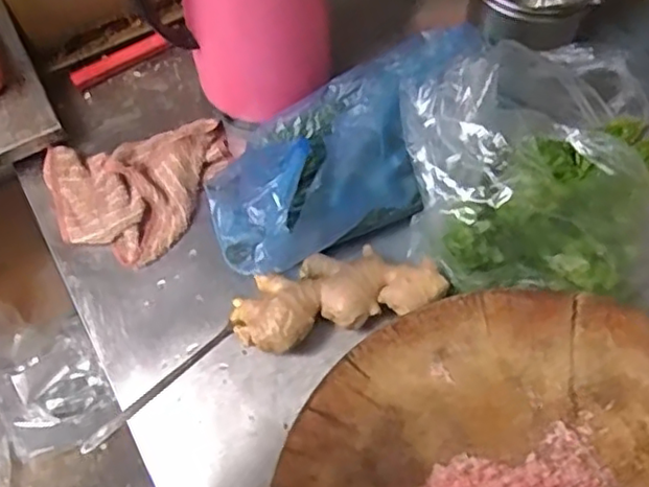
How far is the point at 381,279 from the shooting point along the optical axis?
23.48 inches

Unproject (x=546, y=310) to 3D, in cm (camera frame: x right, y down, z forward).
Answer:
(18.2, 5.5, 55.9)

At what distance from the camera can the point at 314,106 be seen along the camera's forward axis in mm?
632

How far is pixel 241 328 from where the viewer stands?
1.924 feet

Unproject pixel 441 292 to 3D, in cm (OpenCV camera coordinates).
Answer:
(10.1, 4.2, 58.7)

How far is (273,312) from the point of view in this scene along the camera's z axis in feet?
1.91

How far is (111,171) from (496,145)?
0.36 m

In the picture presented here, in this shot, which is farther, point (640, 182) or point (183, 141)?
point (183, 141)

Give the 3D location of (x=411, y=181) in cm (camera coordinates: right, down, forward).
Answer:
(8.0, -5.8, 63.0)

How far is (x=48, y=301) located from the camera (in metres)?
1.20

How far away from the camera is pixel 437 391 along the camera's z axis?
0.53 meters

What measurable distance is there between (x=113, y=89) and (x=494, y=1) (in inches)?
15.77

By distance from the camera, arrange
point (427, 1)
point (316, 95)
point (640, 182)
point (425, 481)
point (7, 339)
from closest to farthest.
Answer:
point (425, 481)
point (640, 182)
point (316, 95)
point (427, 1)
point (7, 339)

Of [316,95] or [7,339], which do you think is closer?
[316,95]

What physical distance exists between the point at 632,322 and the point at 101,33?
1.925 ft

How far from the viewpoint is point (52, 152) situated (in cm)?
65.5

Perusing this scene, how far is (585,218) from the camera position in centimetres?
59.7

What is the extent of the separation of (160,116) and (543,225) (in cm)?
40.4

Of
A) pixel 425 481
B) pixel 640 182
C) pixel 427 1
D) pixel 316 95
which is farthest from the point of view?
pixel 427 1

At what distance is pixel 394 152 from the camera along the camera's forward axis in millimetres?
632

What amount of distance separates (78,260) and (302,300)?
0.23 meters

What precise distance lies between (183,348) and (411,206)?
9.66 inches

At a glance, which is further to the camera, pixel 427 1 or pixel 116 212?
pixel 427 1
